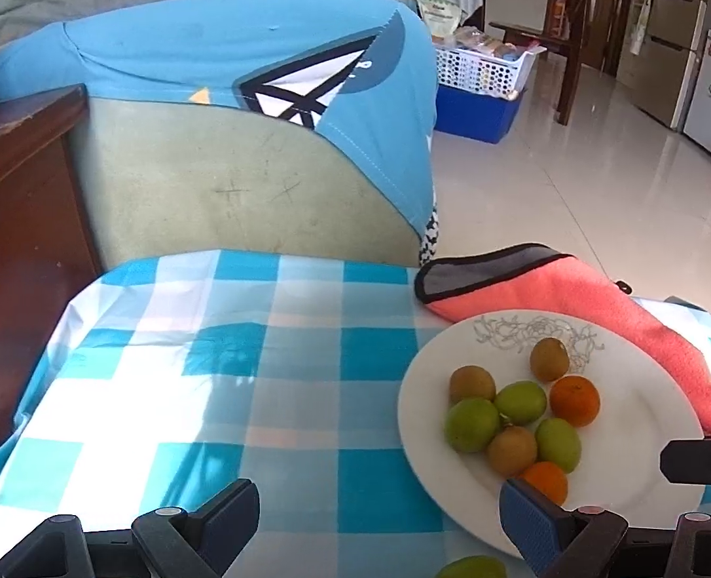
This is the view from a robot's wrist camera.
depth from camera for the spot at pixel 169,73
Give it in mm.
Maybe 346mm.

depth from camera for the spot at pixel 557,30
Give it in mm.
Maybe 3606mm.

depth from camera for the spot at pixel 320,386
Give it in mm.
Maybe 318mm.

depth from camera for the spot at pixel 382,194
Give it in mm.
Maybe 407mm.

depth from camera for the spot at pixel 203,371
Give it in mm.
Maybe 325mm.

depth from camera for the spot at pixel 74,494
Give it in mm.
Maybe 239mm.

